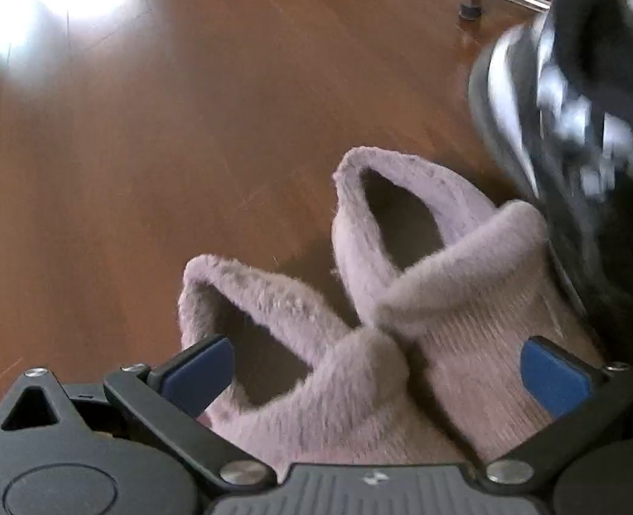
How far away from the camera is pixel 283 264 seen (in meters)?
0.391

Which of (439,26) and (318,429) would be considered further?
(439,26)

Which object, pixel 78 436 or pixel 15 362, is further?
pixel 15 362

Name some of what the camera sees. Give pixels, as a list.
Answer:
- plush slippers [379, 264]

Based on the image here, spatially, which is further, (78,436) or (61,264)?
(61,264)

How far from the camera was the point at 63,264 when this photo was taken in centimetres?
44.7

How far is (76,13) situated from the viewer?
66.7 centimetres

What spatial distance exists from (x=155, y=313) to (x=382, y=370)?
0.250m

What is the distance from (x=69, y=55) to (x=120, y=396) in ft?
2.381

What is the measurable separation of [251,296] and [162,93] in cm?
35.8

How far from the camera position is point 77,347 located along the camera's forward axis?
0.407 m

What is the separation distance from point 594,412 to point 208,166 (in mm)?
427

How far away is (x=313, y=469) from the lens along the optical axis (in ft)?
0.212

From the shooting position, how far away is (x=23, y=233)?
48.1 centimetres

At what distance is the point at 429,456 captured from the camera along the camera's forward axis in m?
0.234

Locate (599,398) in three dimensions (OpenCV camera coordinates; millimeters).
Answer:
(55, 29, 75)

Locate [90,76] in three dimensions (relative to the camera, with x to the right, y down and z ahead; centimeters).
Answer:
(-33.7, -25.3, 56.4)

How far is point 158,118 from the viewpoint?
492 mm
